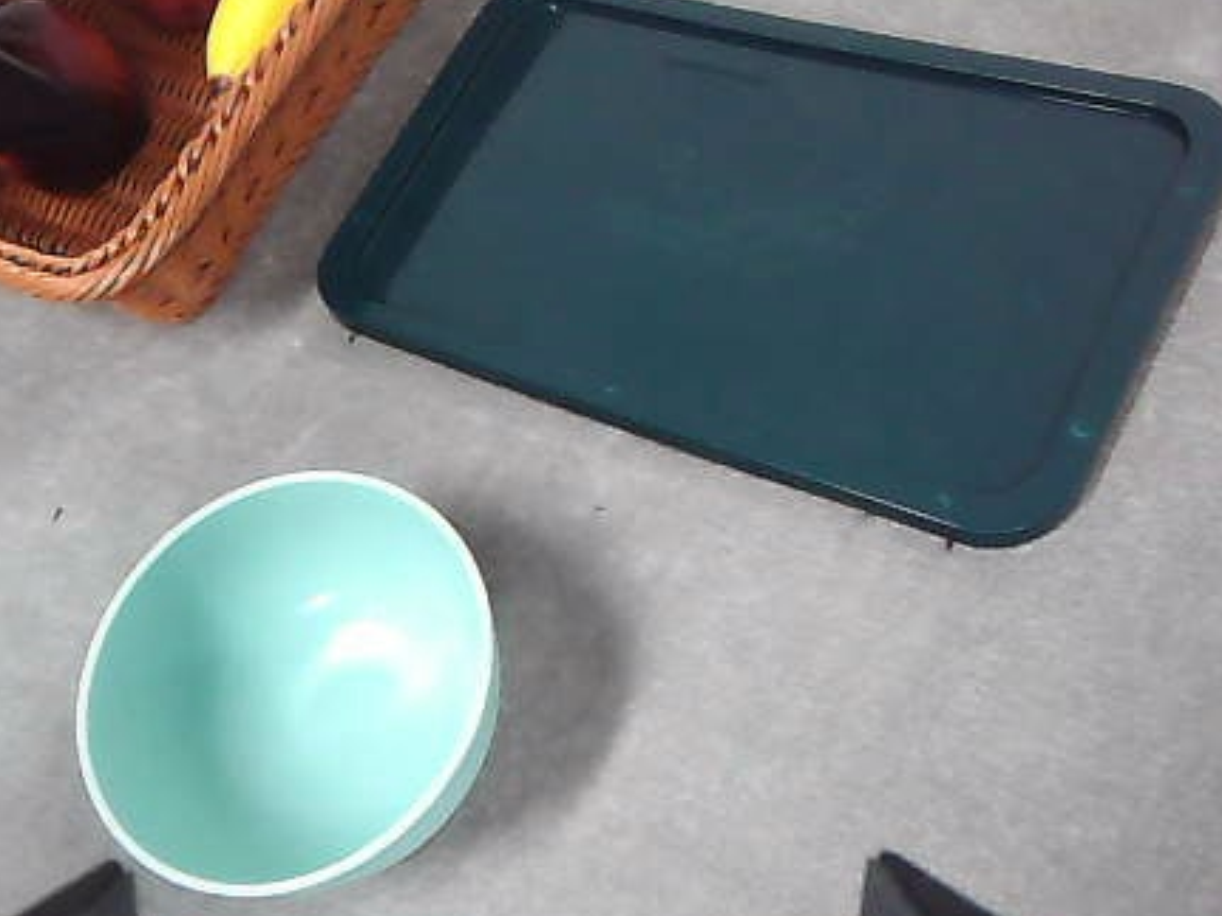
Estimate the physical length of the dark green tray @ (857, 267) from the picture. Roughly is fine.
Approximately 26 cm.
